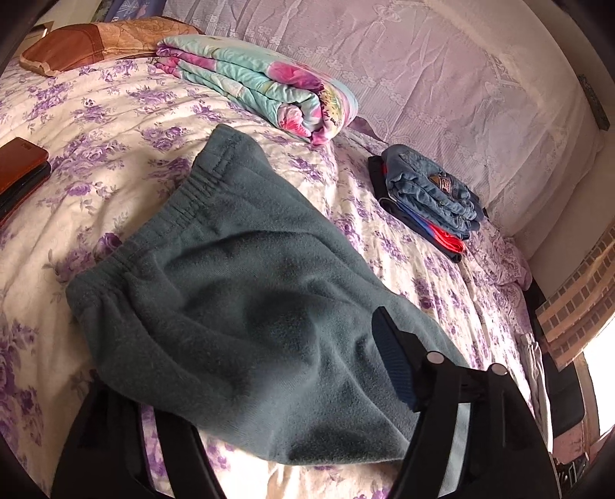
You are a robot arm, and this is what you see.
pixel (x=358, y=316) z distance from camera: 14.0 centimeters
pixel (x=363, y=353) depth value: 13.1 centimeters
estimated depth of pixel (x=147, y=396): 5.5 centimeters
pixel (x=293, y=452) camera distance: 7.9 centimeters
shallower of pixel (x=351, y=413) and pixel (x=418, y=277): Pixel (x=351, y=413)
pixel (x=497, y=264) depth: 65.0 centimeters
